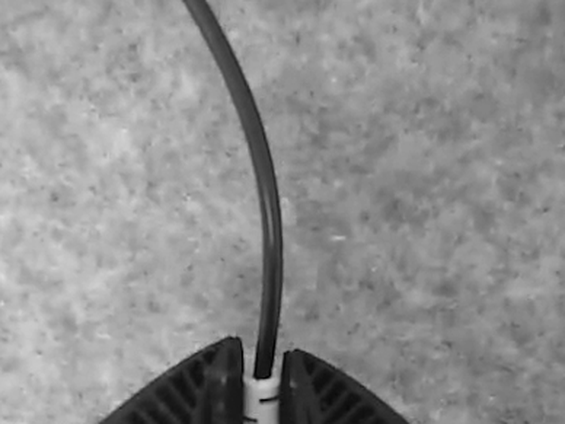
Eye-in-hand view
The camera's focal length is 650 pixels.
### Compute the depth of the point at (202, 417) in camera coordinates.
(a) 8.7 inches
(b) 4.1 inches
(b)

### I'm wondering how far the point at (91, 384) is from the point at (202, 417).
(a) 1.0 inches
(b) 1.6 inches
(b)

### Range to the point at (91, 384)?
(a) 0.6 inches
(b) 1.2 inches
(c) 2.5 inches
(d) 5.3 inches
(d)

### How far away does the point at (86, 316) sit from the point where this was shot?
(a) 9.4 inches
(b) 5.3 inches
(b)

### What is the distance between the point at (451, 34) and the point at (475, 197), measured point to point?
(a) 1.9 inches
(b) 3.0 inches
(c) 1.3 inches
(c)

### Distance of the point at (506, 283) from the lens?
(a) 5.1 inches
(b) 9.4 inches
(a)

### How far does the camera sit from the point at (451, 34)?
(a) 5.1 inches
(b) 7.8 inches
(a)

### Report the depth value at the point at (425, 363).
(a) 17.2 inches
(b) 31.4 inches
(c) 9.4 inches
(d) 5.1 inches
(d)

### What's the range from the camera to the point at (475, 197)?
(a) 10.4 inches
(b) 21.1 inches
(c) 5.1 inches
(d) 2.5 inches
(c)

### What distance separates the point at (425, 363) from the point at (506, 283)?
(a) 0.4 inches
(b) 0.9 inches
(b)

